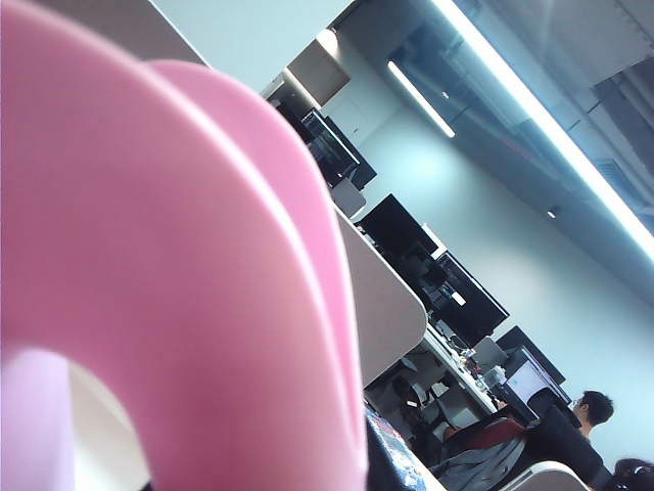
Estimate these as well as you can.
### Of the spot at (635, 181) and the spot at (414, 31), which has the smaller depth? Format: JSON
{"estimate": "spot at (635, 181)"}

### quick check: the spot at (470, 27) or the spot at (569, 175) closer to cam? Format: JSON
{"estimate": "spot at (470, 27)"}

### camera to the spot at (638, 414) distance pls
[feet] Format: JSON
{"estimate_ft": 14.0}

### Depth reading at the spot at (621, 271)? [feet] Format: JSON
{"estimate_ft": 15.2}

